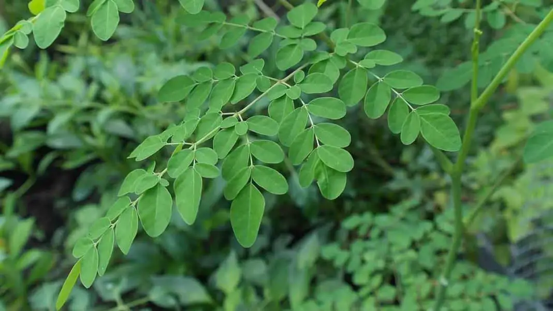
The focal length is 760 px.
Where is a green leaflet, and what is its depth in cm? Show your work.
Position in the image: (247, 215)
Endpoints: (243, 246), (251, 183)
Size in pixels = √((251 − 243)² + (246 − 183)²) = 64 px
Actual size ≈ 2.4 cm
Depth = focal length × actual size ÷ size in pixels = 760 × 2.4 ÷ 64 = 28.5 cm
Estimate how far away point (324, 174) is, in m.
0.296
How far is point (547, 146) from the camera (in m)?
0.318
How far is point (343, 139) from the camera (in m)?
0.300
